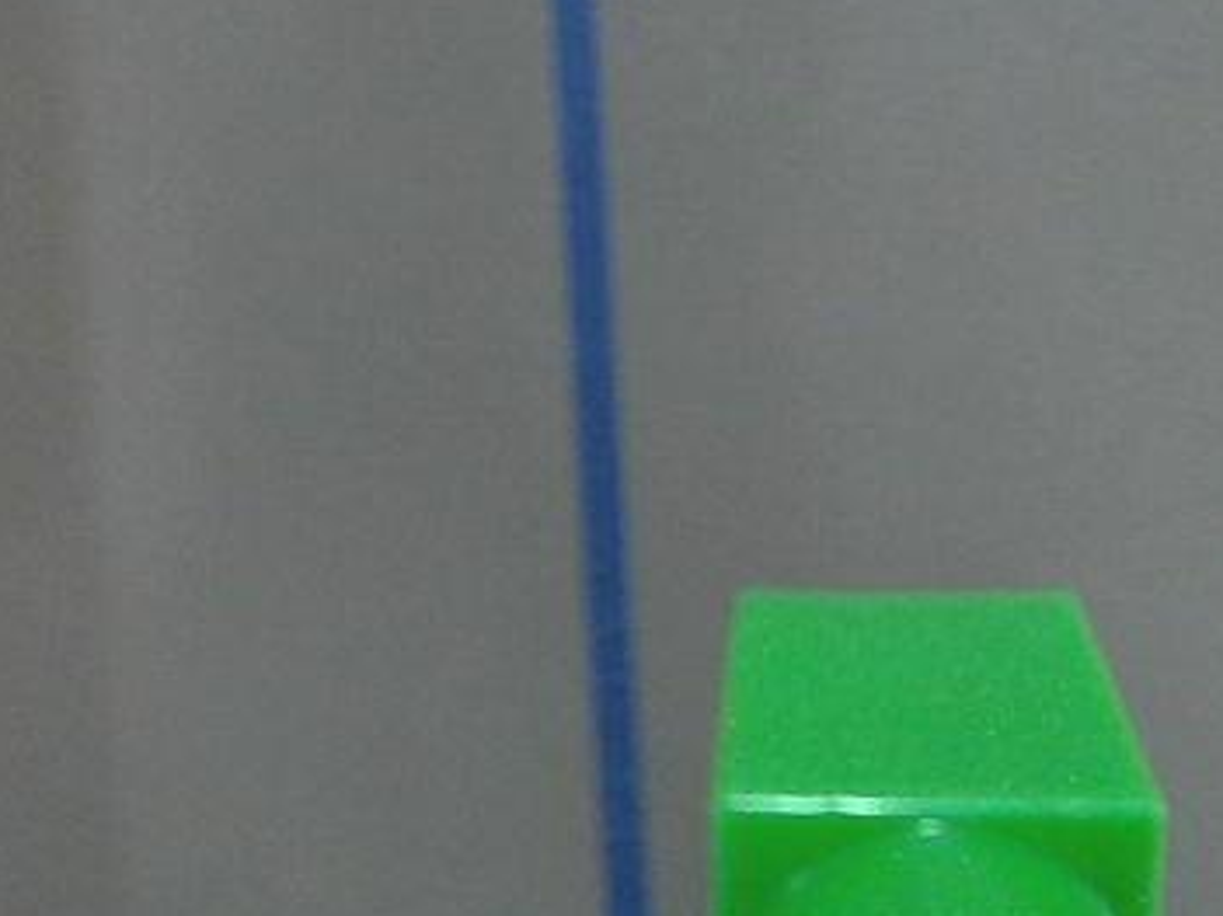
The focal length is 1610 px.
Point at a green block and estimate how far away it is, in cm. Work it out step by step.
Position in the image: (939, 792)
Endpoints: (716, 858), (1162, 858)
Apparent span = 1162 - 716 = 446 px
True span ≈ 3.5 cm
Distance = focal length × true span / apparent span = 1610 × 3.5 / 446 = 12.6 cm
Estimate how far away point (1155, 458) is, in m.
0.331
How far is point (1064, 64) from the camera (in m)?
0.335
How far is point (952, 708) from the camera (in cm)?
14.3
